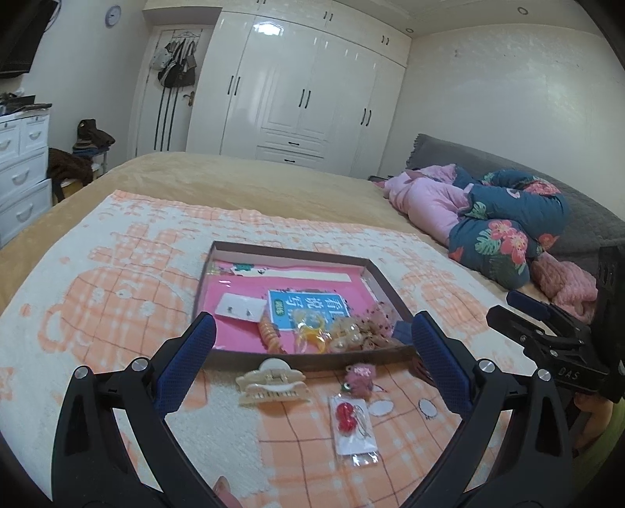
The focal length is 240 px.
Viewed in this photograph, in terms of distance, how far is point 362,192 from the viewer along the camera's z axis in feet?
4.749

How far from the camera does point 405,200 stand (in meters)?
1.094

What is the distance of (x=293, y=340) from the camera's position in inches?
11.53

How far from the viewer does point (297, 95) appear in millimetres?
2274

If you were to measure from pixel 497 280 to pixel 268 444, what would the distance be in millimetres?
841

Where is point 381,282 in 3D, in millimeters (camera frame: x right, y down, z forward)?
(129, 63, 434)

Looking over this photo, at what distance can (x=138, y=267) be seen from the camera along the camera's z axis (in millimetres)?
315

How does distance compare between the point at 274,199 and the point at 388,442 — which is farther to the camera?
the point at 274,199

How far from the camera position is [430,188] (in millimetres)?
958

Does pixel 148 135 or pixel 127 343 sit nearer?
pixel 127 343

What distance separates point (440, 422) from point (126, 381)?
0.309 m

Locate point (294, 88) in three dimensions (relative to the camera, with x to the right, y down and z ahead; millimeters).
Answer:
(-193, -1765, 2230)

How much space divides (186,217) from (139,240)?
6.18 inches

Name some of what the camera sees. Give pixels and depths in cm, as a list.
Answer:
- blue packet (304, 304): 36.1 cm
- shallow brown box (290, 254): 44.0 cm
- earring card (240, 309): 29.8 cm

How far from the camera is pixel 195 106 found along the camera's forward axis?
2.006 m

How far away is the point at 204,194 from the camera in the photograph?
2.308ft

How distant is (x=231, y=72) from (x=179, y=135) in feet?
3.575
